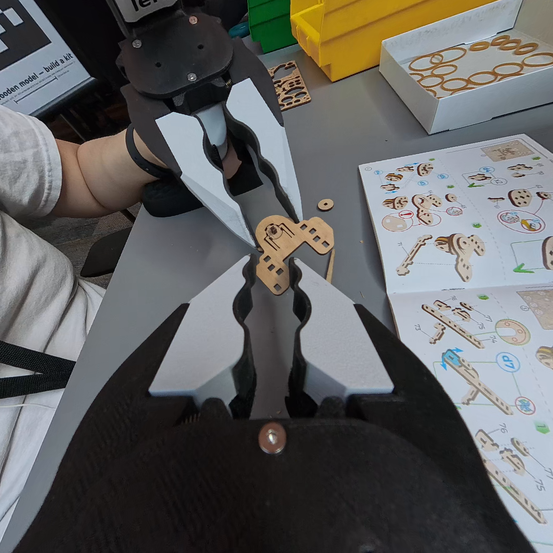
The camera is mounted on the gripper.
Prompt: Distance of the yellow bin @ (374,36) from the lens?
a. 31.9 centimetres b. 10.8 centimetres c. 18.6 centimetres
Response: a

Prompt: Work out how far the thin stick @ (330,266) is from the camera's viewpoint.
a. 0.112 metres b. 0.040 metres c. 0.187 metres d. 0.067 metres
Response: c

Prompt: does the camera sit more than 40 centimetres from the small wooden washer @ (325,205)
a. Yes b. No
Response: b

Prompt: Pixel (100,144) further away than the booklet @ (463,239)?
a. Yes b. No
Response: a

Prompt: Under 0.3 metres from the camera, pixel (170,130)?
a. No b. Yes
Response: b

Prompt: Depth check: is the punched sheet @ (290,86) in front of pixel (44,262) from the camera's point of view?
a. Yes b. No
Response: b

